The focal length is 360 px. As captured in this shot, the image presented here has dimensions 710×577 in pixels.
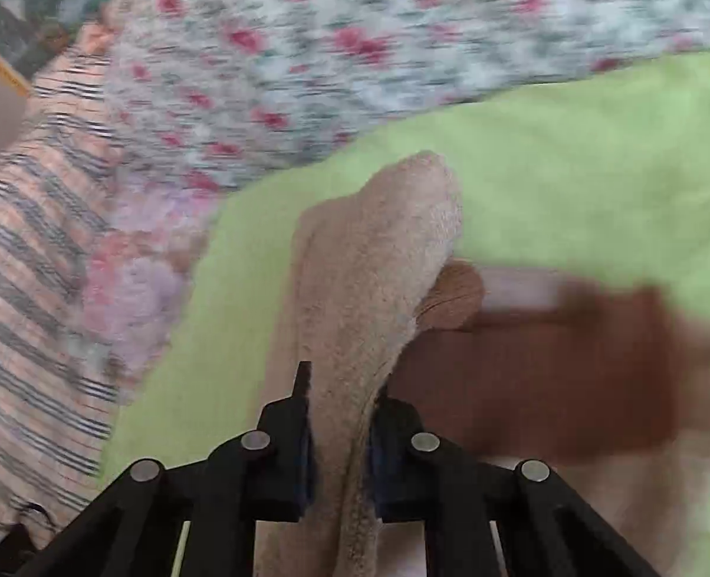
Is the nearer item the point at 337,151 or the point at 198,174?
the point at 337,151

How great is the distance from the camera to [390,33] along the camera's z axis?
0.807 feet

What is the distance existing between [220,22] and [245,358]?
1.137ft

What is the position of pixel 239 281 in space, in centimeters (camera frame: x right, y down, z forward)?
(-14.5, -0.9, 44.0)

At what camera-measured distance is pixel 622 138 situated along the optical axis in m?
0.176

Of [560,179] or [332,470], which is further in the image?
[560,179]

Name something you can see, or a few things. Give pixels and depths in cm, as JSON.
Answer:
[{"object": "green sheet", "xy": [635, 173], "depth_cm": 16.9}, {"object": "brown garment", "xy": [577, 373], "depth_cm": 14.1}, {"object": "quilt", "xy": [341, 37], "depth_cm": 26.0}]

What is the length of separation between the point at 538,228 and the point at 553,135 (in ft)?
0.234

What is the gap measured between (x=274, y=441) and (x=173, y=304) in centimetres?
56.1

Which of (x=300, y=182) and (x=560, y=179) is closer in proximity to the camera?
(x=560, y=179)

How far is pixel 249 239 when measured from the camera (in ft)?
1.503

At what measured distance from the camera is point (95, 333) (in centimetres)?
53.4

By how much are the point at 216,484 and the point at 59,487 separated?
0.673 meters

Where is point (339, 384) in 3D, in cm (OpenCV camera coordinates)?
(-0.4, 2.5, 9.3)

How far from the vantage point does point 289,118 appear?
1.201 feet

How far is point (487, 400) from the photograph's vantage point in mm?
167

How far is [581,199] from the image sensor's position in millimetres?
196

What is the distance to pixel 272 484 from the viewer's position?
0.068 metres
